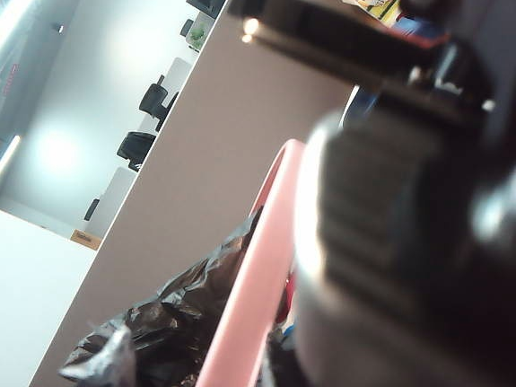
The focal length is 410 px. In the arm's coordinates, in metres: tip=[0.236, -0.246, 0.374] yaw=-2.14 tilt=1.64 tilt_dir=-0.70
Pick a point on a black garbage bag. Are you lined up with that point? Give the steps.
Black garbage bag: pixel (171, 325)
Spot straight below the gripper: (256, 377)
Error right in the picture ≈ -0.088 m
Error up in the picture ≈ 0.112 m
Picture right, in the arm's axes = (cos(yaw), sin(yaw)) = (cos(-2.14), sin(-2.14)) = (-0.539, -0.842)
Picture up, in the arm's axes = (-sin(yaw), cos(yaw)) = (0.842, -0.539)
Move = error right · picture right + error up · picture up = -0.088 · (-0.539, -0.842) + 0.112 · (0.842, -0.539) = (0.142, 0.014) m
Target = tip + move = (0.236, -0.246) + (0.142, 0.014) = (0.378, -0.232) m
Length of the move = √(0.142² + 0.014²) = 0.143 m
Lined up (within 0.02 m)? 0.143 ≥ 0.02, so no
